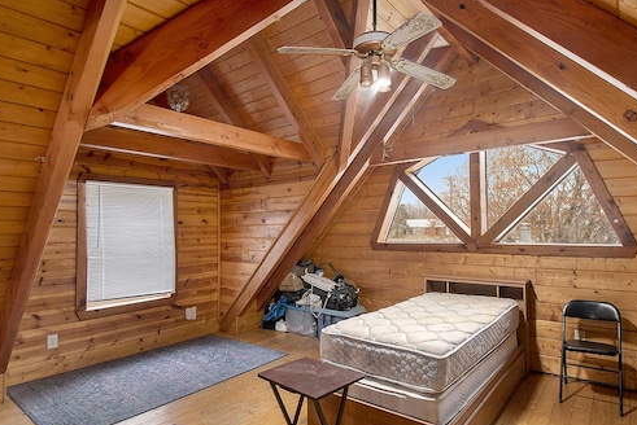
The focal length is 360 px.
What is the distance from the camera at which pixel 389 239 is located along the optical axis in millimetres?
4353

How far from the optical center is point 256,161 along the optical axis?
13.6 feet

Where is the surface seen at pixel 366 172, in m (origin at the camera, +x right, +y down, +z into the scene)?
(0.59, -0.46, 4.27)

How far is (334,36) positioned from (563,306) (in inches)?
116

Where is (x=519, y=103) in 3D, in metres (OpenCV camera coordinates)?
(1.80, -0.98, 3.09)

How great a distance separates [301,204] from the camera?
371 cm

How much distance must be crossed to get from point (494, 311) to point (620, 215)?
1.32m

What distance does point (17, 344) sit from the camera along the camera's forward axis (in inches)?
136

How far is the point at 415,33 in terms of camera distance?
1.61m

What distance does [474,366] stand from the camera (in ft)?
7.03

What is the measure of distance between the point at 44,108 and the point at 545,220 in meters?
3.82

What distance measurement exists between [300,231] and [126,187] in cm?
194

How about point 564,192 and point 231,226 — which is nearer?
point 564,192

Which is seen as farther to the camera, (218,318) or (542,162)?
(218,318)

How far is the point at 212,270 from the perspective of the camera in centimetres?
484

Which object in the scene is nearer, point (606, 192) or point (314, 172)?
point (606, 192)

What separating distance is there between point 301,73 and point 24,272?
2480 millimetres

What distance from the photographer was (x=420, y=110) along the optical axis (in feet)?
12.3

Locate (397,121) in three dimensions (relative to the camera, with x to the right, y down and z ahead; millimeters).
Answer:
(794, -896, 3524)

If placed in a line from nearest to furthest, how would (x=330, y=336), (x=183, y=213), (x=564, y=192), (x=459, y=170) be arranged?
(x=330, y=336), (x=564, y=192), (x=459, y=170), (x=183, y=213)

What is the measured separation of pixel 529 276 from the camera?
3159 mm

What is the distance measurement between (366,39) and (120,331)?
3898 mm

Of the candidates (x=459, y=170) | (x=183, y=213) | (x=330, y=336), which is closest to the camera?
(x=330, y=336)
